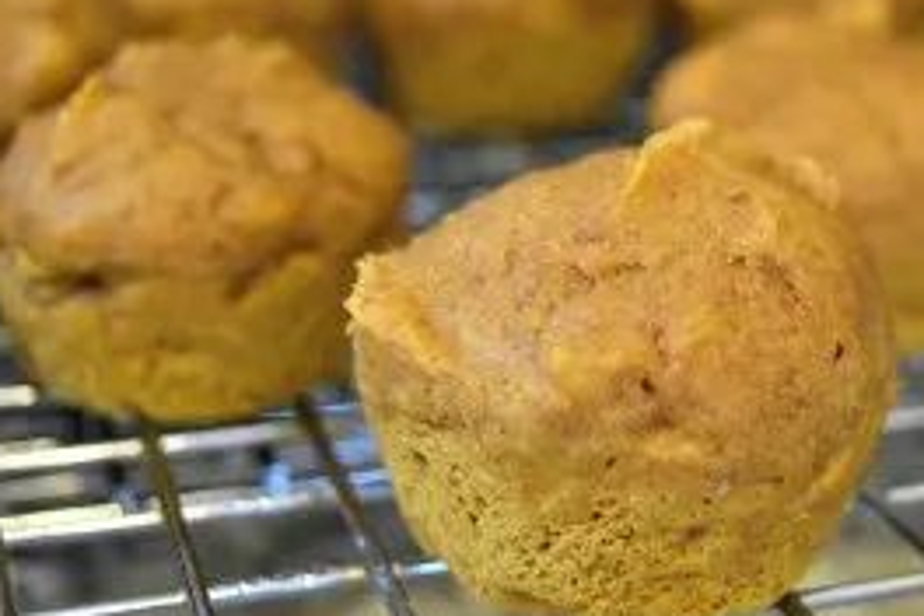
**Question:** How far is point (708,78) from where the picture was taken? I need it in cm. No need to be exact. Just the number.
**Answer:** 35

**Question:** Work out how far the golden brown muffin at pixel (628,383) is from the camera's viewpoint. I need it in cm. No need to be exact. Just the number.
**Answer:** 27

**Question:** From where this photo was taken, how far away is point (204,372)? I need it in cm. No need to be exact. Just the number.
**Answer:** 33

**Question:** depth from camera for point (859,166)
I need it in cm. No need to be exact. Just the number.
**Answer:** 34

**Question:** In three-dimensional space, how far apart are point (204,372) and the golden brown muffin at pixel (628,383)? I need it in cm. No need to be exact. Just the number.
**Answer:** 7

